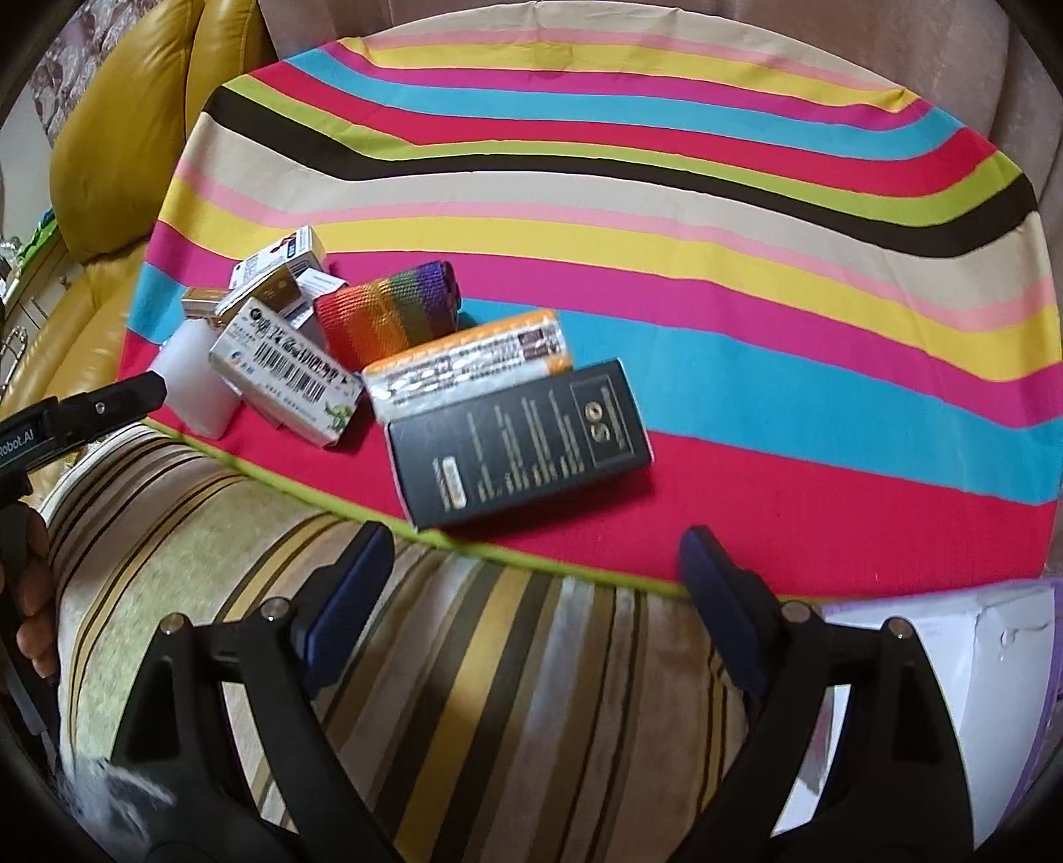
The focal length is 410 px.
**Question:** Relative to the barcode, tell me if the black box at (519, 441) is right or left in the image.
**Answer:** Right.

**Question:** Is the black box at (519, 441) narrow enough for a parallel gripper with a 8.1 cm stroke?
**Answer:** Yes.

